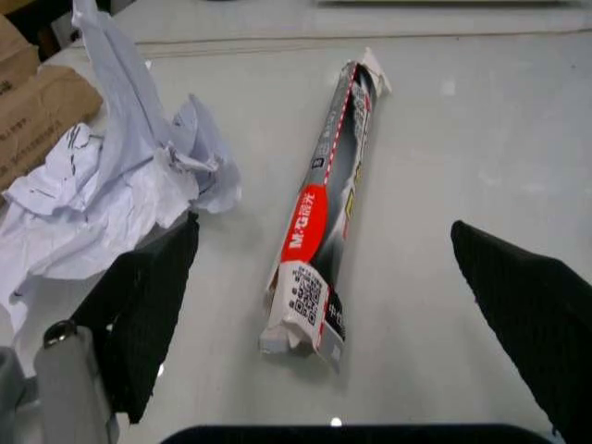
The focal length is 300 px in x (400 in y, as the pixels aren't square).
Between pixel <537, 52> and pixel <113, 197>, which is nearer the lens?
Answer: Pixel <113, 197>, it seems.
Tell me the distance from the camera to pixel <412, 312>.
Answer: Depth: 5.6in.
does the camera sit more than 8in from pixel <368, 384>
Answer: No
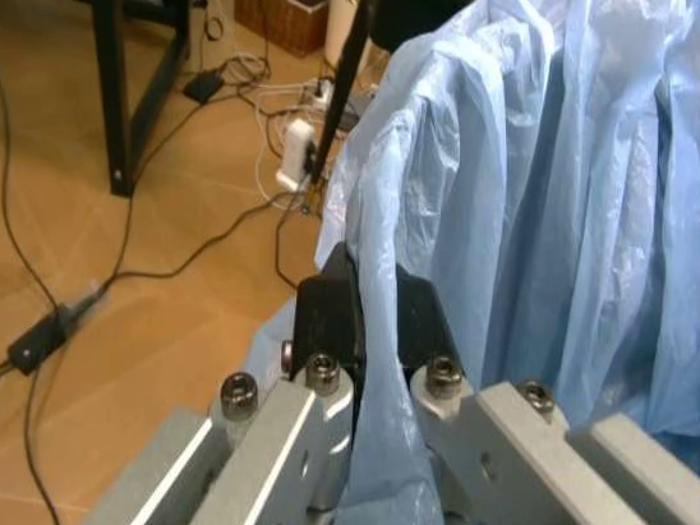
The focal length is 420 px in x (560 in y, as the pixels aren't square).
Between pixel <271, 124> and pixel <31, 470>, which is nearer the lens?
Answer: Pixel <31, 470>, it seems.
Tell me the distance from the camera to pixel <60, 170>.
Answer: Depth: 44.4in.
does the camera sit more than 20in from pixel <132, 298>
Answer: Yes
